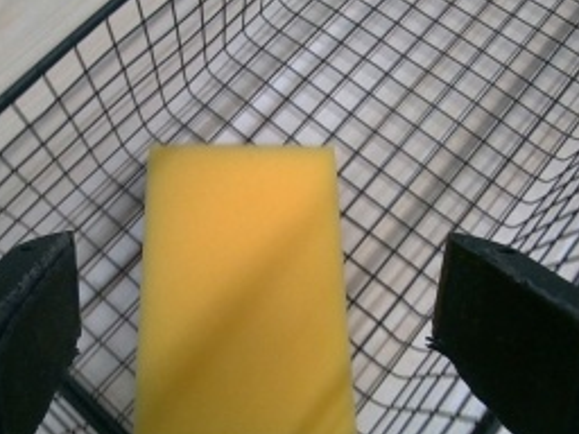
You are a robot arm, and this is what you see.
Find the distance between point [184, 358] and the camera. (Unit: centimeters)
15.1 cm
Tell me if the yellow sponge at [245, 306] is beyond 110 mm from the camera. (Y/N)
Y
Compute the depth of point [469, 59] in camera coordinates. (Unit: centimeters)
24.1 cm
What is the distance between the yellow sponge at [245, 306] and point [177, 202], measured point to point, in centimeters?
4.3 cm
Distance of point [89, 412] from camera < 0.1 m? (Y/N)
N
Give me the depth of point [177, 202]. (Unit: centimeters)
16.7 cm
